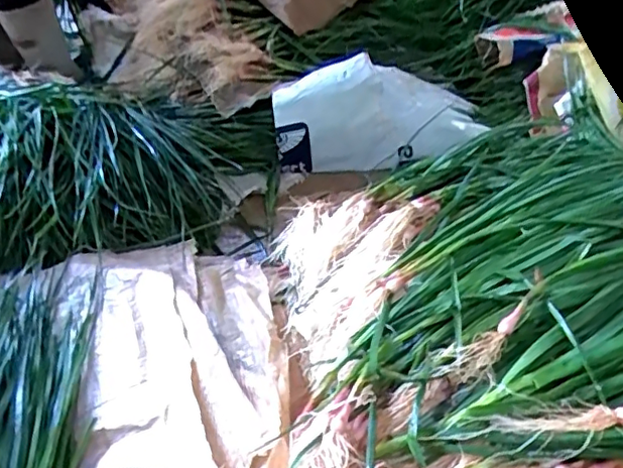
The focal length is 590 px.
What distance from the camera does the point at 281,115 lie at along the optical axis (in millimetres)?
1220

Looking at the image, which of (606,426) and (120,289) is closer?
(606,426)

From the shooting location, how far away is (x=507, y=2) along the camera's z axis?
1.656 metres

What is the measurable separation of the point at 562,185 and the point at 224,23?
0.961m

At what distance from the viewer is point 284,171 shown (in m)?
1.307

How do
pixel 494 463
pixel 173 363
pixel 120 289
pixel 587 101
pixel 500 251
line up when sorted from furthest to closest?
1. pixel 587 101
2. pixel 120 289
3. pixel 173 363
4. pixel 500 251
5. pixel 494 463

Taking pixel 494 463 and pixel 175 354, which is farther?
pixel 175 354

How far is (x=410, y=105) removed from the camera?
131.5 cm

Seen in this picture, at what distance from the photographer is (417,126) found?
1274 millimetres

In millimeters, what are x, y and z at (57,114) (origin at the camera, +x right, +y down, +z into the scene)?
(-449, -212, 1046)

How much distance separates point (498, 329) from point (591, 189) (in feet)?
0.962

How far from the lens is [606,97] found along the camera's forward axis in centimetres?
109.0

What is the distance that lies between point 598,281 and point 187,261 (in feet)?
1.987

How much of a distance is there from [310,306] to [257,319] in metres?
0.106

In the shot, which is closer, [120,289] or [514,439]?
[514,439]

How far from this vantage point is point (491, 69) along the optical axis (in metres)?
1.463

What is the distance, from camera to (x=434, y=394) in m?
0.521

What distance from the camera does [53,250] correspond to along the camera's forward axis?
36.83 inches

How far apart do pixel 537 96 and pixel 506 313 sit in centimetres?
90.9

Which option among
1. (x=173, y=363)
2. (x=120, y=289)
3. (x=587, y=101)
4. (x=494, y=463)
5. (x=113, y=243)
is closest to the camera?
(x=494, y=463)

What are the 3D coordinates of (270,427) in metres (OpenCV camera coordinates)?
(-0.040, 0.191, 0.585)

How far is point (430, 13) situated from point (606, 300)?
1259 millimetres

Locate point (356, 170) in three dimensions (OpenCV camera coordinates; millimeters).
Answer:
(99, -139, 1300)
